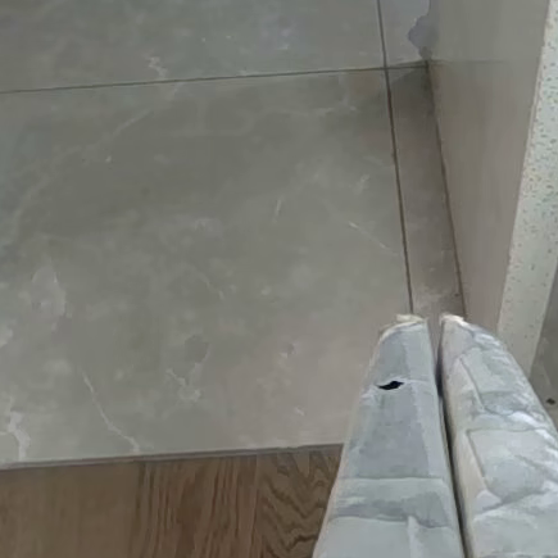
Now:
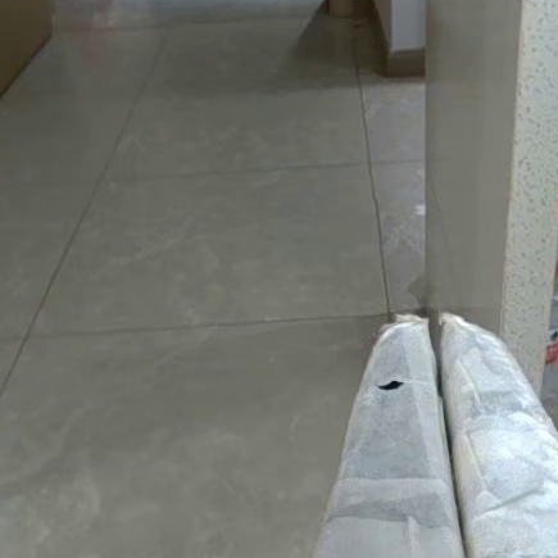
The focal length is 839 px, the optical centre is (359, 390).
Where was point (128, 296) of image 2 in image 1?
[81, 43]
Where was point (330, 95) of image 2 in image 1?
out of view
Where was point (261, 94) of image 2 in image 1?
out of view
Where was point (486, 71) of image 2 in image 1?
out of view
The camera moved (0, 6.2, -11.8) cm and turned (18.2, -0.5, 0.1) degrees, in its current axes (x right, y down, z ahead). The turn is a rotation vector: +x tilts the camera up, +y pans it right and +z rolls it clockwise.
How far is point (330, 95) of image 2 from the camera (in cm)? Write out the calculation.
In image 1: out of view, so can't triangulate
Depth by eye ≈ 224.5 cm
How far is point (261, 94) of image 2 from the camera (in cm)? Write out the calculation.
In image 1: out of view, so can't triangulate
Depth by eye ≈ 226.7 cm
